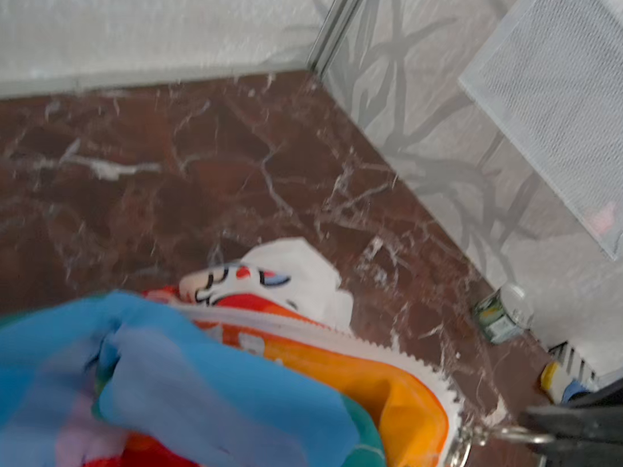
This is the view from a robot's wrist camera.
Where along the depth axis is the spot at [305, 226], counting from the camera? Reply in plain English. The range from the camera to the spot at [305, 226] is 53.8 centimetres.
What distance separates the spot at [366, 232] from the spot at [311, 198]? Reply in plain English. distance from the spot at [366, 232] to the spot at [311, 198] is roughly 9.5 centimetres
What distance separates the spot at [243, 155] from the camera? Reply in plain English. From the viewpoint of this photo, the spot at [243, 155] is 56.1 centimetres away.
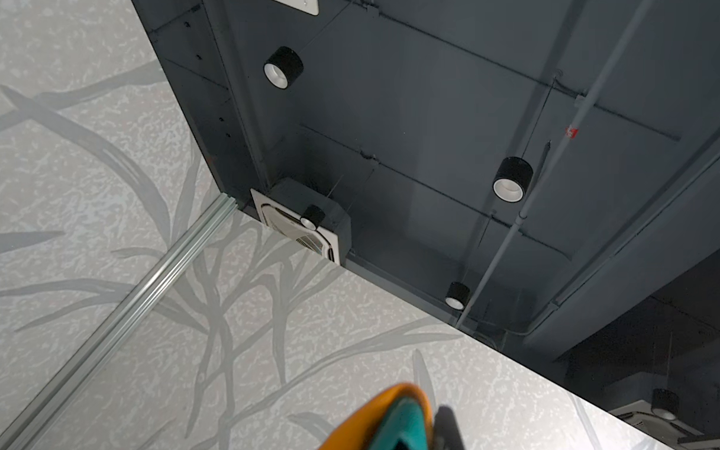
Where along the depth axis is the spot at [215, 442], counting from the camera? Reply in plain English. The range from the camera to the spot at [215, 442] is 68.3 centimetres.
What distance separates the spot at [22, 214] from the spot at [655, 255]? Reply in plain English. distance from the spot at [22, 214] to the spot at [655, 255] is roughly 279.7 centimetres
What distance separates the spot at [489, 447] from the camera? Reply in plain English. From the viewpoint of this photo, the spot at [489, 447] is 66.1 centimetres away.
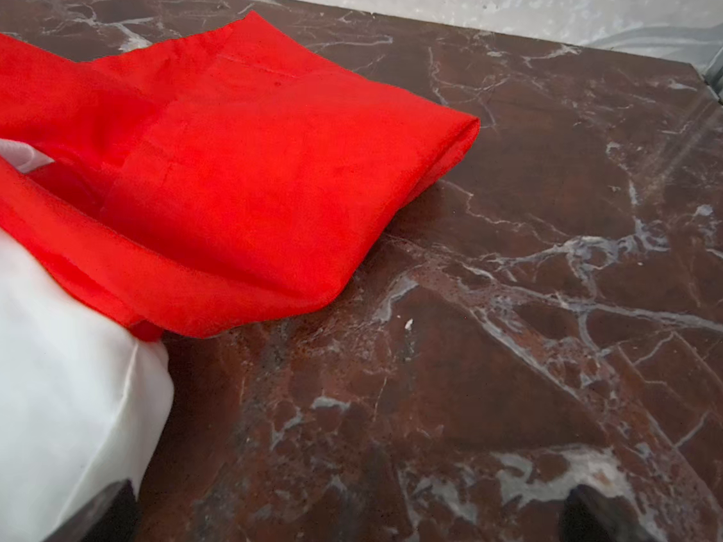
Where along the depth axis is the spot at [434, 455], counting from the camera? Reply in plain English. The range from the camera to the spot at [434, 455] is 16.4 centimetres.
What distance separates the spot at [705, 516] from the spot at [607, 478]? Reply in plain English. distance from the spot at [705, 516] to the spot at [607, 478] is roughly 3.5 centimetres
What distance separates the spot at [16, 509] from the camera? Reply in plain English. From the viewpoint of this photo, the spot at [16, 509] is 10.4 centimetres away.
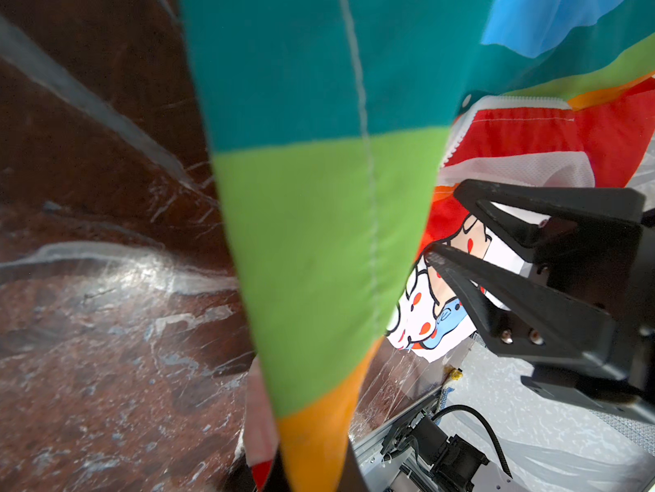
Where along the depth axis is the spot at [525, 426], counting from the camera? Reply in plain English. The range from the camera to the spot at [525, 426] is 72.3 centimetres.
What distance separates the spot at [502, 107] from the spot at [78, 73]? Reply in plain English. distance from the spot at [502, 107] to the spot at [78, 73] is roughly 21.2 centimetres
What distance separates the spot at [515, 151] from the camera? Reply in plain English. From the viewpoint of this photo, the spot at [515, 151] is 19.7 centimetres away.
